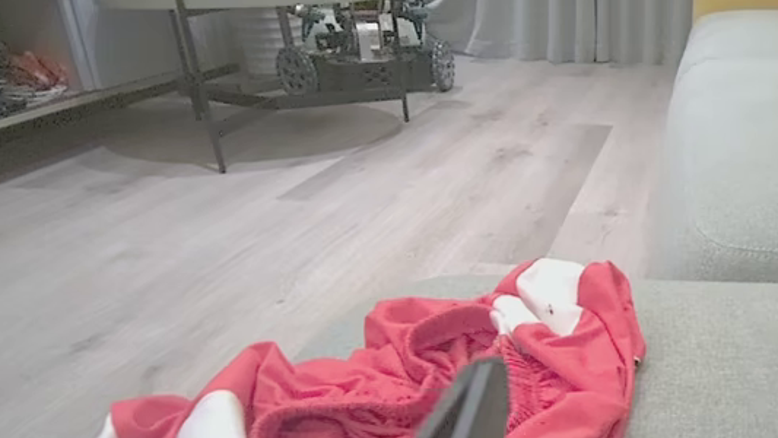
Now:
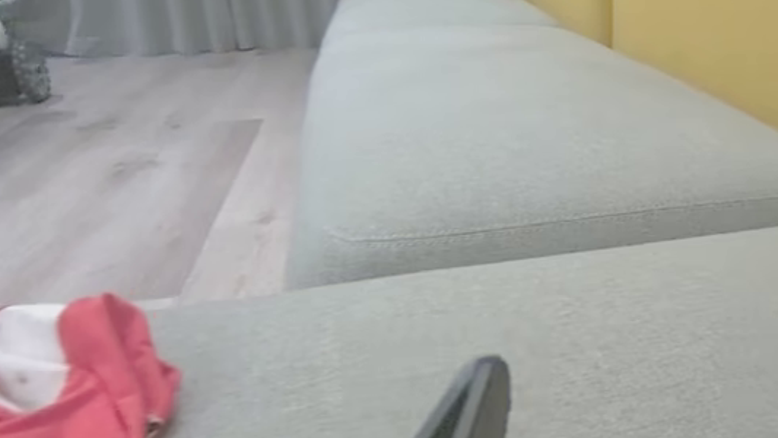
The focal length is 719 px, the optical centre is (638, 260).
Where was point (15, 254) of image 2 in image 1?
[427, 210]
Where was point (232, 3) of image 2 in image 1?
[597, 20]
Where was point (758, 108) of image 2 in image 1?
out of view
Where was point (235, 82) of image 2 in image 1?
[592, 89]
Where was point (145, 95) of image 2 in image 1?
[522, 93]
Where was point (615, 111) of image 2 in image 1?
out of view
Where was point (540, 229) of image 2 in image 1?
out of view
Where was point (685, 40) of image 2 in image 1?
out of view
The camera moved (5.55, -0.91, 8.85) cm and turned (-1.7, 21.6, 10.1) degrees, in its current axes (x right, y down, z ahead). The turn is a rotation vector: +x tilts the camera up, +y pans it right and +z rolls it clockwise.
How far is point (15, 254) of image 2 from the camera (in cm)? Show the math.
Same point in image 1: (427, 210)
Lens distortion: too large to triangulate
Depth: about 127.3 cm
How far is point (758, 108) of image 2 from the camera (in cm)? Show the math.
Same point in image 1: out of view, so can't triangulate
Depth: about 94.5 cm
